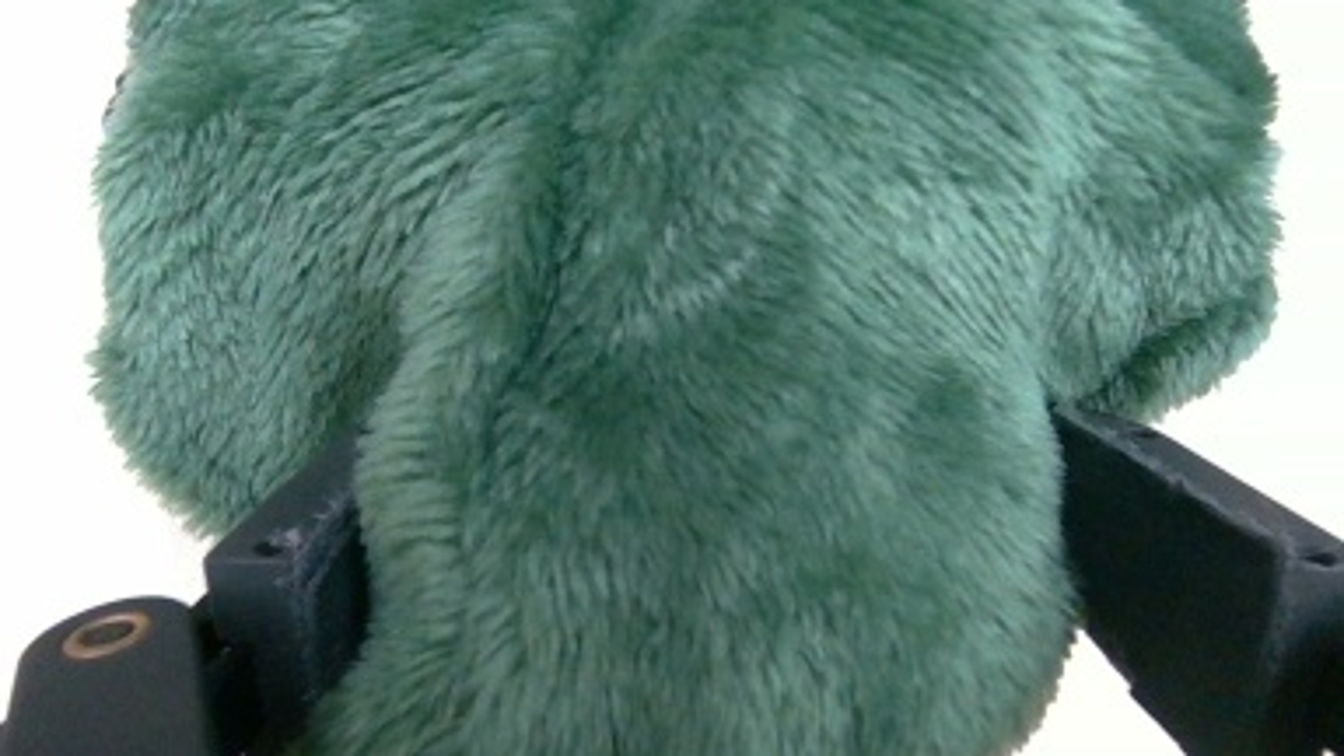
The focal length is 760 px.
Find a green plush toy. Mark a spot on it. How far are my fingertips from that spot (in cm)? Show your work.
Where the fingertips would meet: pixel (740, 449), depth ≈ 11.4 cm
Green plush toy: pixel (698, 250), depth ≈ 7.3 cm
Ahead = object depth − fingertip depth = 7.3 − 11.4 = -4.1 cm
Right of the fingertips ≈ -0.7 cm
Down from the fingertips ≈ -2.2 cm
Distance = √(ahead² + right² + down²) = √((-4.1)² + (-0.7)² + (-2.2)²) = 4.7 cm
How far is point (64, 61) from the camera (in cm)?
14.4
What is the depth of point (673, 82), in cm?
7.4
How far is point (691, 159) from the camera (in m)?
0.073
